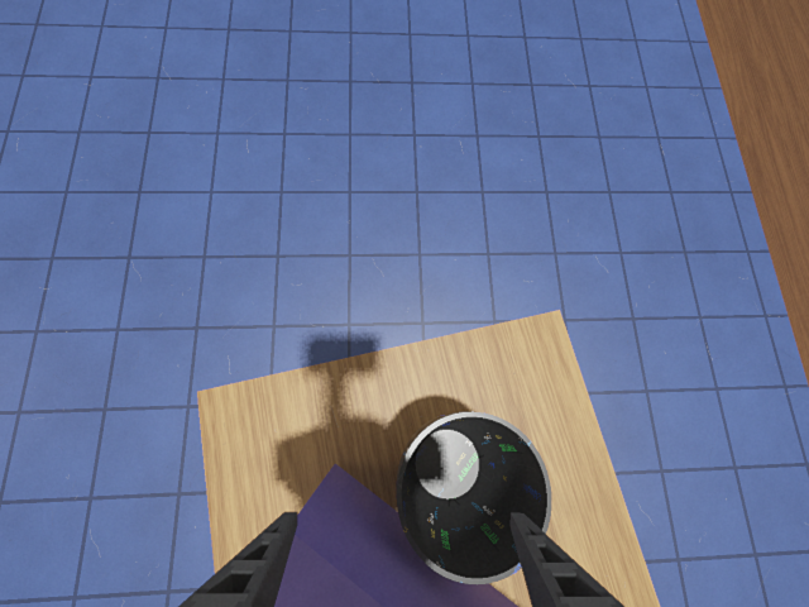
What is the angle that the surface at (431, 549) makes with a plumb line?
3°.

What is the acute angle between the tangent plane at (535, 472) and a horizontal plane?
88°.

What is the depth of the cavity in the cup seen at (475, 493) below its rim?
7 centimeters.

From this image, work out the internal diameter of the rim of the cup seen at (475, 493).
7 centimeters.

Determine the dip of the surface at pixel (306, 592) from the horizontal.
0°.

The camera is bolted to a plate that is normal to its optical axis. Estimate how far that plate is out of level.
14°.

